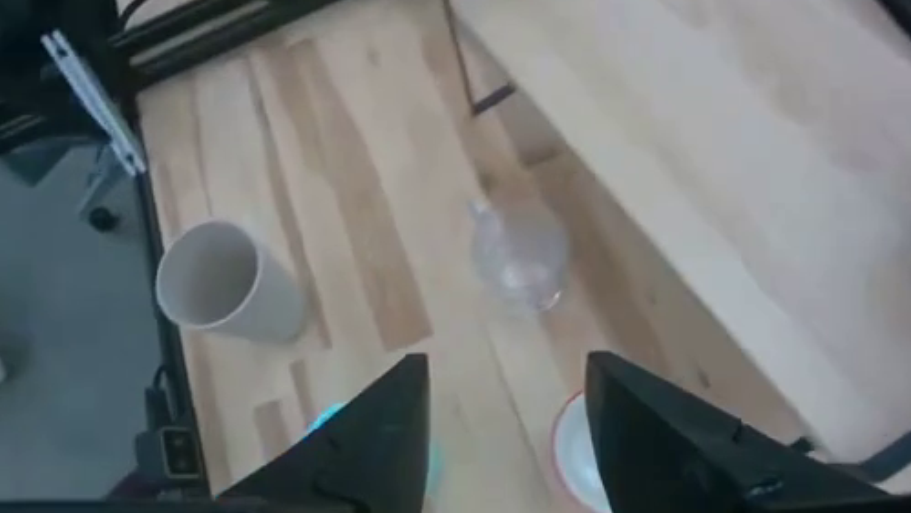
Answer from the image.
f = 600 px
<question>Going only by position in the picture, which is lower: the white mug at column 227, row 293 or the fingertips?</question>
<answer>The fingertips are lower in the picture.</answer>
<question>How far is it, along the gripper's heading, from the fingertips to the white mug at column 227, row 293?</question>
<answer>The white mug at column 227, row 293 lies ahead of the gripper tips, along the gripper axis, by 37.5 centimeters.</answer>
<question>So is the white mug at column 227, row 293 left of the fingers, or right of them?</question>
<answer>To center on the white mug at column 227, row 293, the arm must translate left.</answer>
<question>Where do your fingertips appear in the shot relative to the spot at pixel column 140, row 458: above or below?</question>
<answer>The fingertips appear above the spot at pixel column 140, row 458 in the shot.</answer>
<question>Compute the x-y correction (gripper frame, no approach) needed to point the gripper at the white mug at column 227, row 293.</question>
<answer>In the gripper's frame, pointing the fingers straight at the white mug at column 227, row 293 calls for a shift of 20.4 centimeters to the left and 14.2 centimeters down.</answer>
